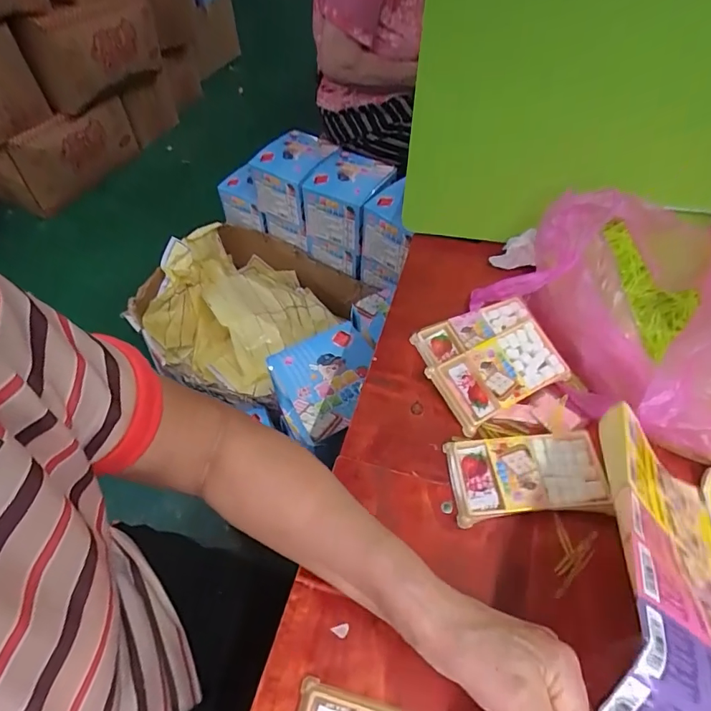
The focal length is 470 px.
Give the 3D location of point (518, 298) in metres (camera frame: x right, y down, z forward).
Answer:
(0.184, -0.064, 0.526)

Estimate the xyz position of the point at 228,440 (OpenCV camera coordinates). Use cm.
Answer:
(-9.1, 6.1, 33.3)

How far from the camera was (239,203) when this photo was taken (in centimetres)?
125.0

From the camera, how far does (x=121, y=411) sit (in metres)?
0.277

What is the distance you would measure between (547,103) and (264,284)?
39.47 inches

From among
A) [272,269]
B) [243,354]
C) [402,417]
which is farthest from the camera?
[272,269]

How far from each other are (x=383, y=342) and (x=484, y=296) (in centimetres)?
12.9

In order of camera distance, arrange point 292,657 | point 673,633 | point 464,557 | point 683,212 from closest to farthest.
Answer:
point 673,633 < point 292,657 < point 464,557 < point 683,212

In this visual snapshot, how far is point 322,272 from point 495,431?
0.838 metres

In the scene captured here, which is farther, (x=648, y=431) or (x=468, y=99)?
(x=648, y=431)

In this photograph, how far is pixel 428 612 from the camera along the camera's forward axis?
0.888ft

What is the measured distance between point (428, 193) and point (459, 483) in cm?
32.7

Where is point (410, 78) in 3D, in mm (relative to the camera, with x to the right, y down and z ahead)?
(138, -698, 1175)

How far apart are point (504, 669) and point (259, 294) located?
3.483 feet

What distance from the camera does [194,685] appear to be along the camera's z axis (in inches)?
15.32

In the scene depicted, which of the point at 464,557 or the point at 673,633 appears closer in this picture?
the point at 673,633

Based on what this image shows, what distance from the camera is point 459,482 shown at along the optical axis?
16.64 inches

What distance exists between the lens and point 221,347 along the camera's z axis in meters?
1.247

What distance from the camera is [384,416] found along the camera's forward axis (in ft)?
1.538

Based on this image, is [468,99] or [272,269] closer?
[468,99]

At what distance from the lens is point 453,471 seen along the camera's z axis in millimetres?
430

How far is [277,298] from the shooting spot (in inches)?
47.70

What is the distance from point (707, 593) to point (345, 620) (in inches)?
9.92
